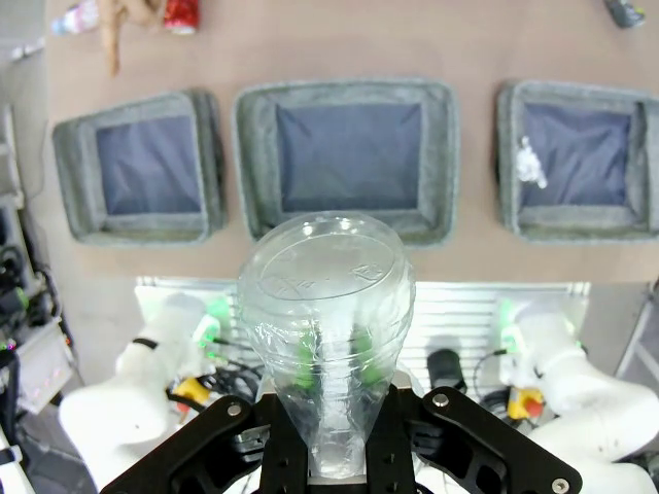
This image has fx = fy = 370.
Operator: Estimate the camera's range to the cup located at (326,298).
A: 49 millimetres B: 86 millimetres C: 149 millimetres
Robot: B
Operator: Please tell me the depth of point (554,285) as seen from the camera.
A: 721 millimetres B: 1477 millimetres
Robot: A
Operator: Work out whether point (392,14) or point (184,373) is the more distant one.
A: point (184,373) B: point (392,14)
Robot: A
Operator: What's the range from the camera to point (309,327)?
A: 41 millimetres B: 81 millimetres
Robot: B
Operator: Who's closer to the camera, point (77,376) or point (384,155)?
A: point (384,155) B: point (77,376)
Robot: A
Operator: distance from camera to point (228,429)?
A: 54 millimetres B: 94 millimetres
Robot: B
